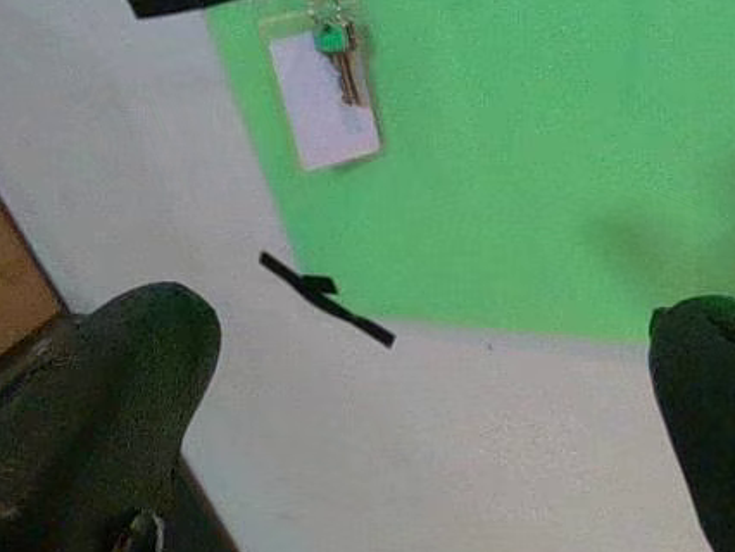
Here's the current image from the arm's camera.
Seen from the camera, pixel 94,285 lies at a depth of 70.2 centimetres.
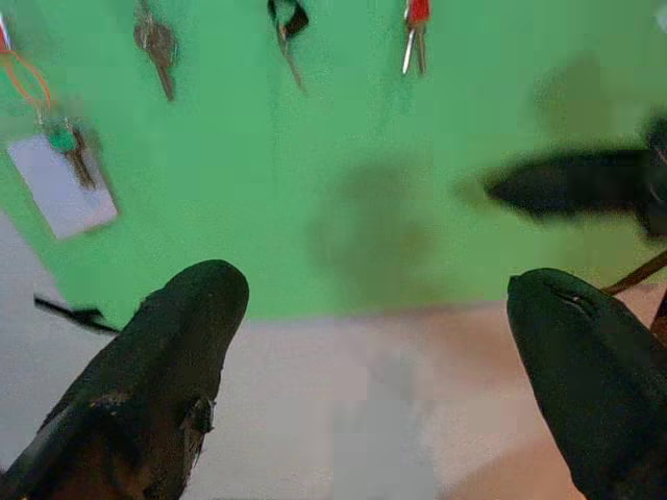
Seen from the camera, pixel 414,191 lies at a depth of 35.0 centimetres.
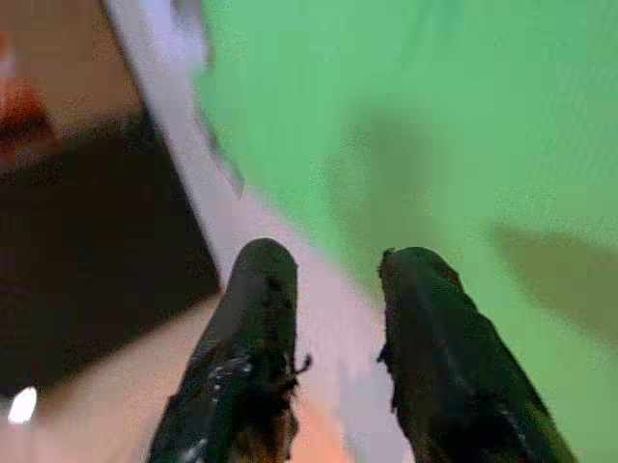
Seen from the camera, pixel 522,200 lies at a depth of 14.8 centimetres.
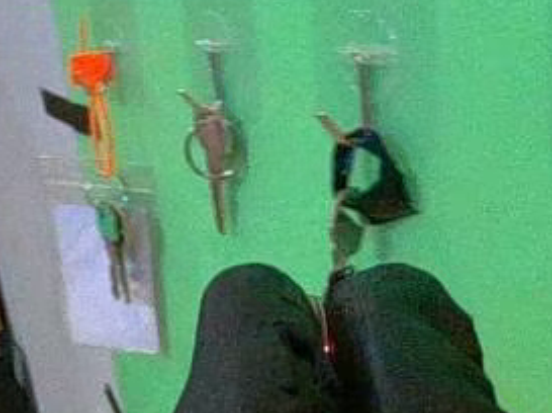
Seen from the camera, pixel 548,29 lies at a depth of 17.0 centimetres.
